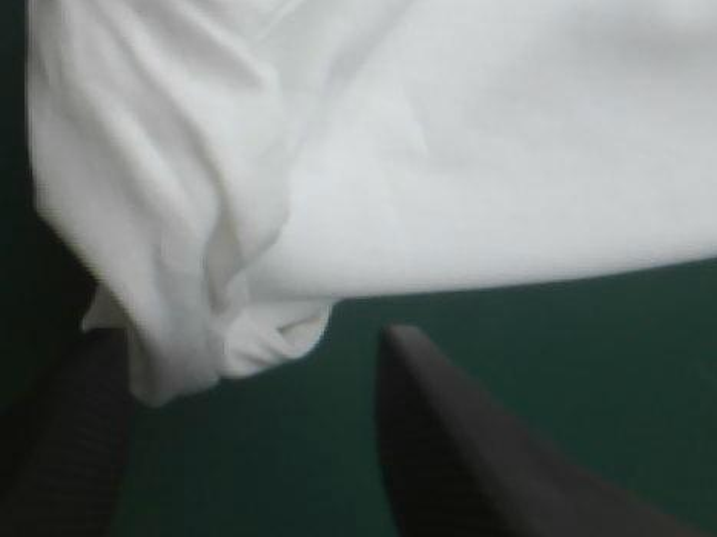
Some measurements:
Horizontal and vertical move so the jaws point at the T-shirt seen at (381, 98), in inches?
Approximately 1.0 inches to the right and 1.3 inches up.

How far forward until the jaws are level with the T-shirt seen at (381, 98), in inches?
2.0 inches ahead.

